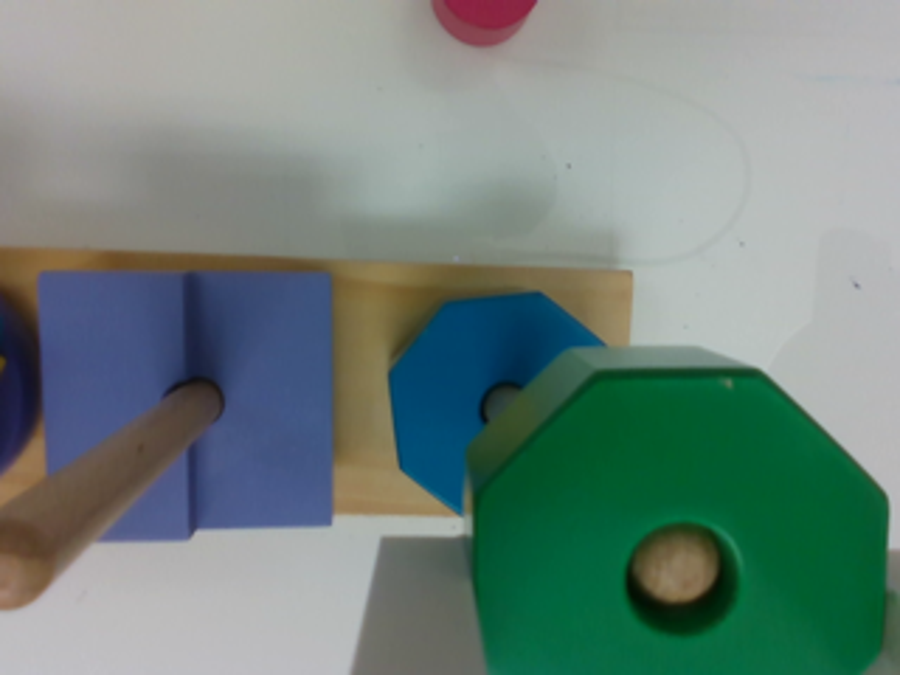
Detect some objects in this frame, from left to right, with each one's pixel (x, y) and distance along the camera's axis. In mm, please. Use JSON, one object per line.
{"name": "dark blue round block", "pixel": [18, 350], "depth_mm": 268}
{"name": "purple square block", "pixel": [113, 344], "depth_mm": 242}
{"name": "dark blue round block", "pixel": [473, 347], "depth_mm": 258}

